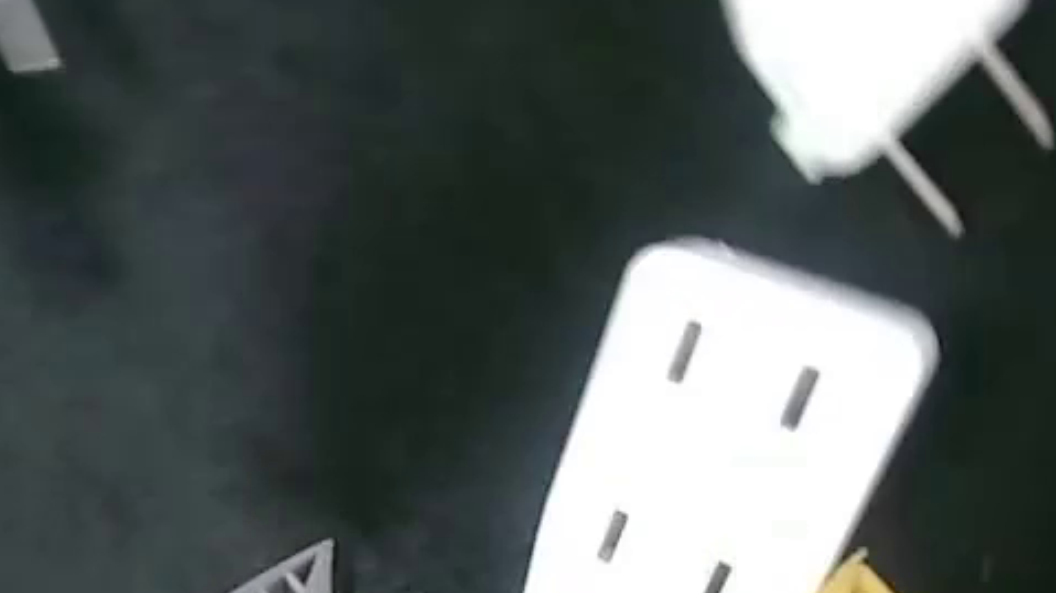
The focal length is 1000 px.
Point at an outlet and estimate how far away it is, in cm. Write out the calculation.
Pixel: (728, 486)
Opposite edges: (563, 450), (841, 549)
Apparent size = √((841 - 563)² + (549 - 450)²) = 295 px
Actual size ≈ 3.4 cm
Distance = focal length × actual size / apparent size = 1000 × 3.4 / 295 = 11.5 cm
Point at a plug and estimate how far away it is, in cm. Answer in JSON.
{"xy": [860, 14], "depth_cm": 11.0}
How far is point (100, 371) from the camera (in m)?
0.139
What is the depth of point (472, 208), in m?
0.126
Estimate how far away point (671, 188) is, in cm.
12.2
